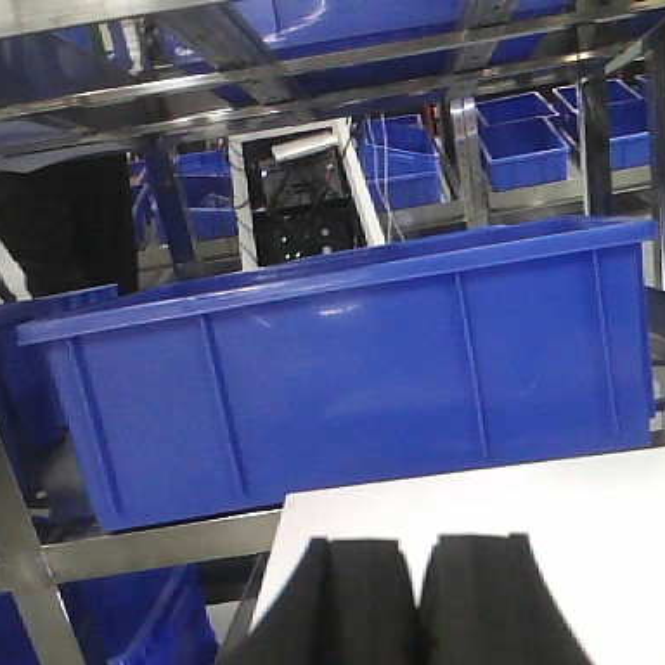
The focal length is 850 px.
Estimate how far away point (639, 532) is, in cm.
47.1
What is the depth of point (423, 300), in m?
0.608
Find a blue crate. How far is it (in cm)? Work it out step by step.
Location: (484, 347)
Edge pixels: (68, 416), (645, 324)
Size in the image = sqrt((645 - 68)**2 + (416 - 324)**2) = 584 px
Real size ~ 43.1 cm
Distance from the camera = focal length * real size / size in the image = 850 * 43.1 / 584 = 62.7 cm
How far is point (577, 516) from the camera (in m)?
0.493
